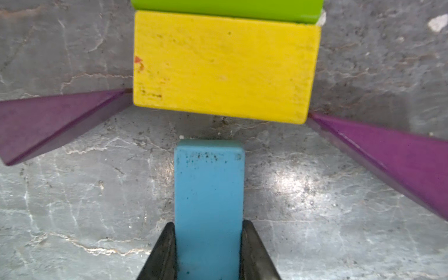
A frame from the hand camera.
the yellow brick at x=225, y=66 depth estimate	6.3 cm
the point at x=55, y=32 depth estimate	8.6 cm
the long flat blue bar at x=208, y=188 depth estimate	8.2 cm
the point at x=376, y=233 depth estimate	11.0 cm
the point at x=192, y=212 depth estimate	8.3 cm
the point at x=2, y=95 depth estimate	9.2 cm
